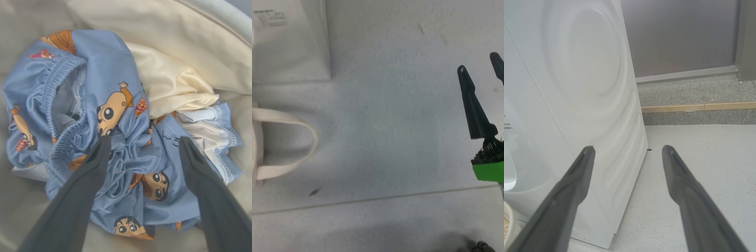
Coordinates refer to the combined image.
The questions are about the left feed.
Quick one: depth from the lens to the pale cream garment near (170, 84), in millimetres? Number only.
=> 173
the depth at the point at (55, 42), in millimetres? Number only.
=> 161
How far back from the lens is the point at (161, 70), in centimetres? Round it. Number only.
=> 17
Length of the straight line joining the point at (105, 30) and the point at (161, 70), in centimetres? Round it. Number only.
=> 6
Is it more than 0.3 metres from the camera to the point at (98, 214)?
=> No
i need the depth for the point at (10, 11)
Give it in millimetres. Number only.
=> 146
